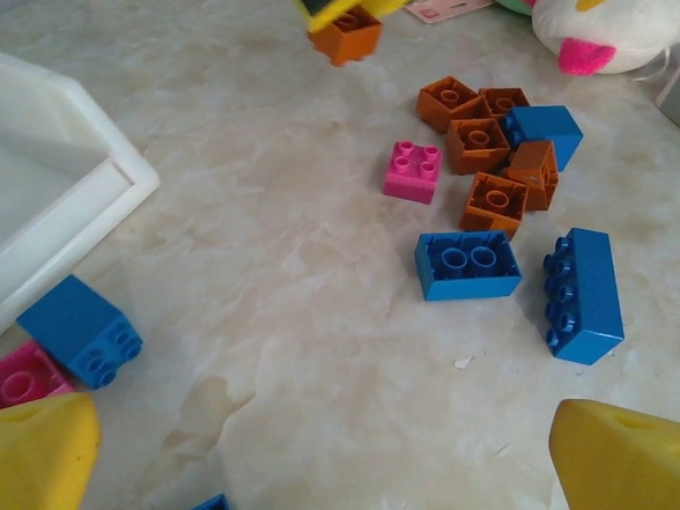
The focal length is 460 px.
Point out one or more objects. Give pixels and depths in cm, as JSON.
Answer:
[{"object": "plush toy", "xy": [606, 14], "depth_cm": 34.0}]

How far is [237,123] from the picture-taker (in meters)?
0.334

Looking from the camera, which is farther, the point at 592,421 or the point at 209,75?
the point at 209,75

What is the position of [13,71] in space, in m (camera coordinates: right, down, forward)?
(-0.174, -0.098, 0.233)

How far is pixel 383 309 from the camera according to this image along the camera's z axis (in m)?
0.249

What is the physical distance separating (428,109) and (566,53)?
12.5 cm

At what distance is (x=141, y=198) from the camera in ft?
0.827

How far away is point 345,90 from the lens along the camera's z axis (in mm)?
363

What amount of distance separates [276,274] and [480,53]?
11.32 inches

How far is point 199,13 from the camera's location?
1.397 ft

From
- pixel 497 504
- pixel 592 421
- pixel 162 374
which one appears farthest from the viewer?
pixel 162 374

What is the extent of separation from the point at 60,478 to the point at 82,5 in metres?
0.490

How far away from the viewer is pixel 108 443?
7.87 inches

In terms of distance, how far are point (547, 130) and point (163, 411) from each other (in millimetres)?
278

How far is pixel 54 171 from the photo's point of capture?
293 millimetres

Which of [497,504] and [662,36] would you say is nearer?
[497,504]

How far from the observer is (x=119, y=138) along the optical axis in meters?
0.243

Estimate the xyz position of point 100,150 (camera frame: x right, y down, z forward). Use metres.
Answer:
(-0.135, -0.058, 0.248)
